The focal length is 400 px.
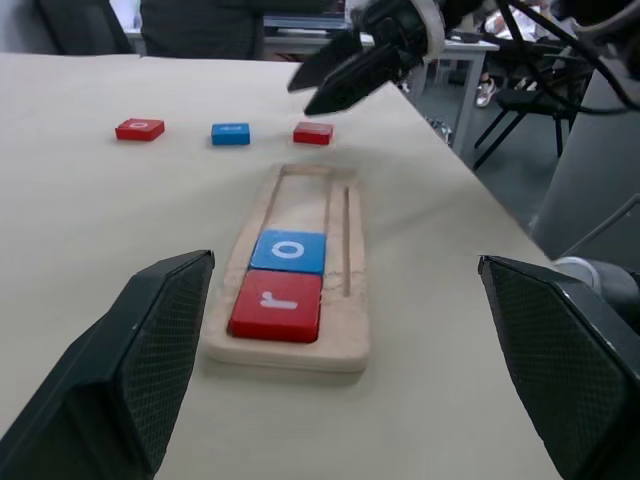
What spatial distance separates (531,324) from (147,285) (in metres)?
0.073

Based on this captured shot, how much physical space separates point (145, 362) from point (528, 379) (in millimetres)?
70

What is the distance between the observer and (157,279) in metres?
0.071

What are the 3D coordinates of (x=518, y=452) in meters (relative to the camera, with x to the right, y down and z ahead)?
(0.044, 0.044, 0.084)

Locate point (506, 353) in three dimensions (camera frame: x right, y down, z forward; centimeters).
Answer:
(4.3, 2.3, 8.6)

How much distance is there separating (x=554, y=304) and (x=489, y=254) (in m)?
0.126

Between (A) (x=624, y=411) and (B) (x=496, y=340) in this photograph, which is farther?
(B) (x=496, y=340)

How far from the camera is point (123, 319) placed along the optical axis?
6.2 centimetres

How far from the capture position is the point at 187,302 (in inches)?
3.14

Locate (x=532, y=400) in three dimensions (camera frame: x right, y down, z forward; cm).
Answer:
(4.2, 2.9, 7.5)

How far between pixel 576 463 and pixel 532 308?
0.026 meters

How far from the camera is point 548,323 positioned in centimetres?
7.0

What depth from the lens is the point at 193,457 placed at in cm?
7.7

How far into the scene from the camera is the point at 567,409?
0.064 meters

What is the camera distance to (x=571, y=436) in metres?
0.063

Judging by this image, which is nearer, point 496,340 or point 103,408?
point 103,408

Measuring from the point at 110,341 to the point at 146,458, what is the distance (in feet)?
0.066

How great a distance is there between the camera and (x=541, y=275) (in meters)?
0.075

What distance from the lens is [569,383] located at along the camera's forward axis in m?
0.064

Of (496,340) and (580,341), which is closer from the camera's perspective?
(580,341)
